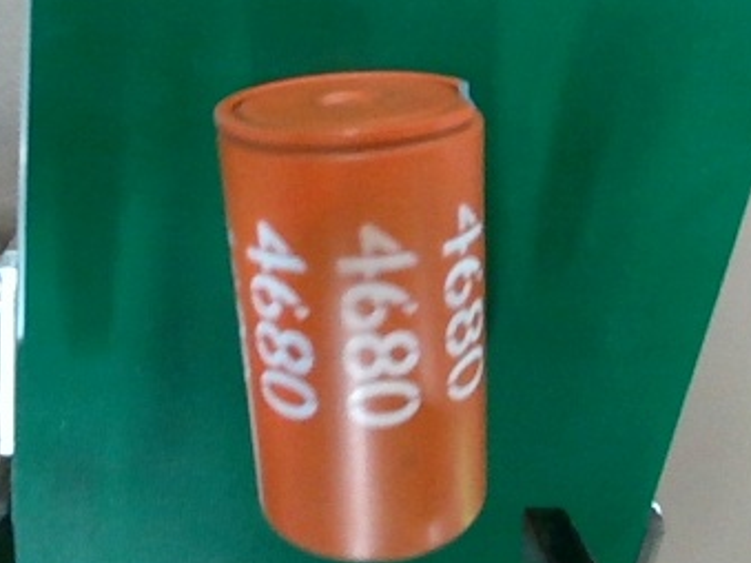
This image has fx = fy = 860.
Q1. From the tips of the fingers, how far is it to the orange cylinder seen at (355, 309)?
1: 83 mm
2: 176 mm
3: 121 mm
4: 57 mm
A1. 4

